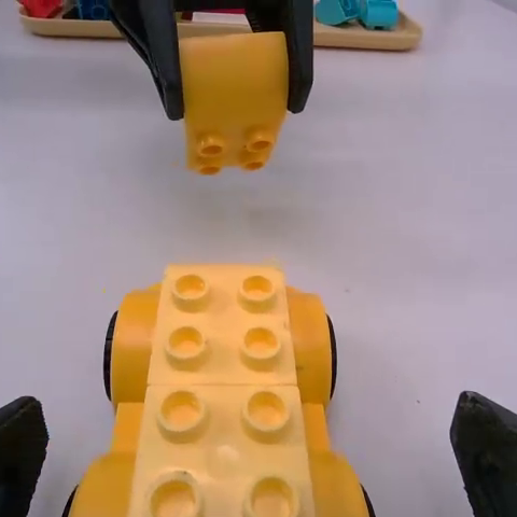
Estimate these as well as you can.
In the tool frame, the black wheel at (112, 322) is offset from the fingertips by 4 centimetres to the left, 1 centimetre up and 2 centimetres forward.
Pointing the TCP at the block at (220, 333) means moving it in the image up.
